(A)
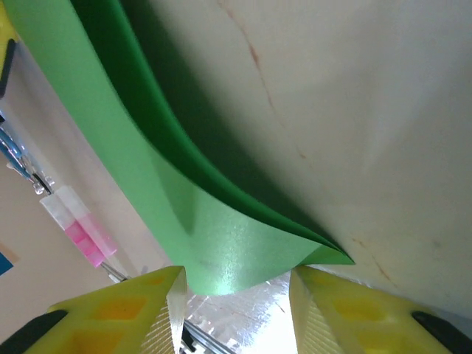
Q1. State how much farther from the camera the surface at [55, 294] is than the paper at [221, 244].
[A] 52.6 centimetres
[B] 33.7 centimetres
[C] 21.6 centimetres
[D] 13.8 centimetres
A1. A

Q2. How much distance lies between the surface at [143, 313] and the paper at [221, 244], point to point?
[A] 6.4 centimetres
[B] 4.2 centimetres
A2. B

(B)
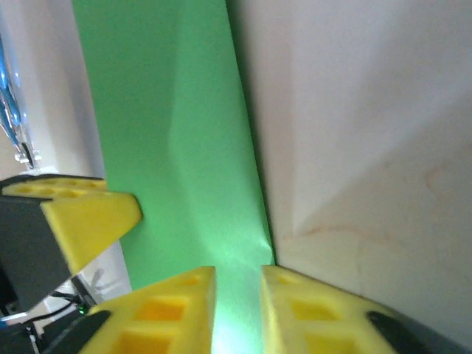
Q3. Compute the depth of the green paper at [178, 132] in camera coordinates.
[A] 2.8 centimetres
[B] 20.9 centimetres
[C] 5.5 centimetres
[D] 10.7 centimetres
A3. D

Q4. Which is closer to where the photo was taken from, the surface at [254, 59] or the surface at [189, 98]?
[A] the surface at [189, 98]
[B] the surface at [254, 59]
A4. B

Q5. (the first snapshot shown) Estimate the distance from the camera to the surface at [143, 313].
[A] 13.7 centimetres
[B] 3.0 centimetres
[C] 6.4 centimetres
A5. C

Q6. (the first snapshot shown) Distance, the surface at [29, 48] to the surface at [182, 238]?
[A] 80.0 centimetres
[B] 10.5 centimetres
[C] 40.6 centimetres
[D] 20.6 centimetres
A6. B

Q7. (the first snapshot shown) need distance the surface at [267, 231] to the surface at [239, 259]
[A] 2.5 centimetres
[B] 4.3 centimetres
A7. A

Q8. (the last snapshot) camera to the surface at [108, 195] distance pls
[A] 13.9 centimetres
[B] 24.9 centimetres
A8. A

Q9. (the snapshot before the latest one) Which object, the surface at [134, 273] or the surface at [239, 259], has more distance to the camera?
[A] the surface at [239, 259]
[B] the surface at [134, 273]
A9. B

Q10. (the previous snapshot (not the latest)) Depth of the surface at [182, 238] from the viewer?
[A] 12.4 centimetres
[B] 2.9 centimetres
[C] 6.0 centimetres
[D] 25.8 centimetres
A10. A

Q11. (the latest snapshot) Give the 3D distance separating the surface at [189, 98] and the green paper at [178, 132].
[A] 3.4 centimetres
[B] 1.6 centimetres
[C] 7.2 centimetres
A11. B

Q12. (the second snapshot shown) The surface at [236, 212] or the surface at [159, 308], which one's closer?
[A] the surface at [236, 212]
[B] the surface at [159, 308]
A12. B

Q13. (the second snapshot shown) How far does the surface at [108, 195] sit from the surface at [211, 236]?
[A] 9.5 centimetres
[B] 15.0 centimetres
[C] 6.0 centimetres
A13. C

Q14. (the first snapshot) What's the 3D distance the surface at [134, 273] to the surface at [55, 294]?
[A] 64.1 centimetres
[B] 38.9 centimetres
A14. B

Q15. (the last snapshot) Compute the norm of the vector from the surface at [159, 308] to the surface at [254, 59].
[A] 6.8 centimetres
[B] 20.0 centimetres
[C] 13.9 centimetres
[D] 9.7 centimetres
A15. A

